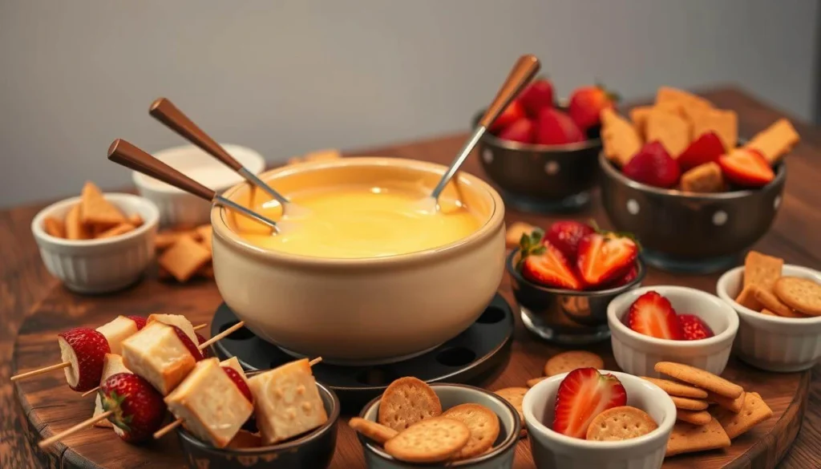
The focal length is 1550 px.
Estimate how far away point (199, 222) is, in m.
1.302
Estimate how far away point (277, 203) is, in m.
1.134
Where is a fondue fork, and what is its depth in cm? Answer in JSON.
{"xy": [175, 178], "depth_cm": 105.9}
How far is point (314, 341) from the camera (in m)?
1.015
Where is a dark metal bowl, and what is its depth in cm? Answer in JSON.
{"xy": [690, 220], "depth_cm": 120.3}
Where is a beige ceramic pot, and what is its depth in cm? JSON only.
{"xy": [361, 286], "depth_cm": 98.3}
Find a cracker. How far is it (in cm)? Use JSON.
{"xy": [699, 378], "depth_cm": 99.2}
